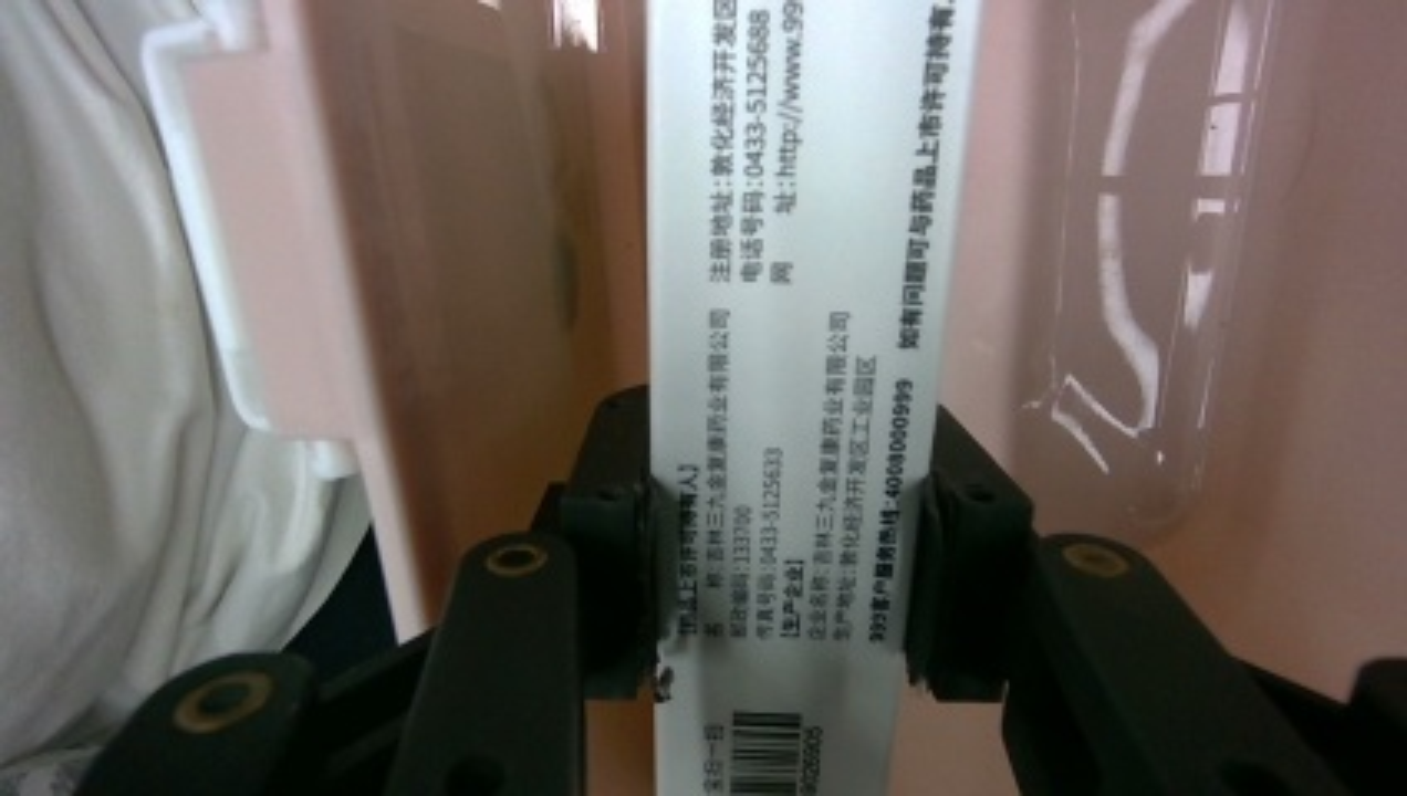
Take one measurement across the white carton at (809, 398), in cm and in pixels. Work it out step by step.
Actual size: about 3.0 cm
Opposite edges: (652, 398), (934, 398)
Size in pixels = 934 - 652 = 282 px
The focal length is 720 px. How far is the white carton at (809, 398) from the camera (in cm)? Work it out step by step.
Distance from the camera = focal length * actual size / size in pixels = 720 * 3.0 / 282 = 7.7 cm
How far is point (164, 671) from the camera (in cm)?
24.8
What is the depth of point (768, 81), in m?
0.07
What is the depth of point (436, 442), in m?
0.08
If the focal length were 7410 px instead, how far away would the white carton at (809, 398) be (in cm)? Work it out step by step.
Distance from the camera = focal length * actual size / size in pixels = 7410 * 3.0 / 282 = 78.8 cm
